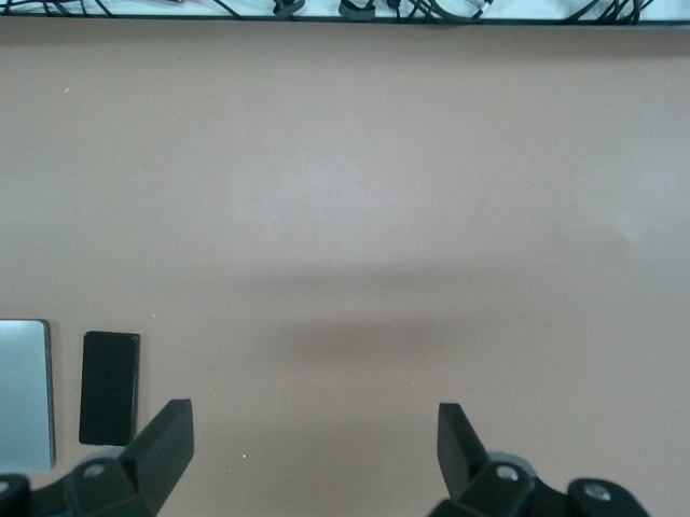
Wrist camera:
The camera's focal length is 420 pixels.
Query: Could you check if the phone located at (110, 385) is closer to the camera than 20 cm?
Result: No.
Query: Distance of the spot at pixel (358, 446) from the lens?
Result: About 58.7 cm.
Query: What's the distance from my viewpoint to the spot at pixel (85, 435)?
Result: About 56.7 cm.
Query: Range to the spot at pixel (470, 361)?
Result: About 58.2 cm.
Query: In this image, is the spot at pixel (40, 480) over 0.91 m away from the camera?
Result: No.
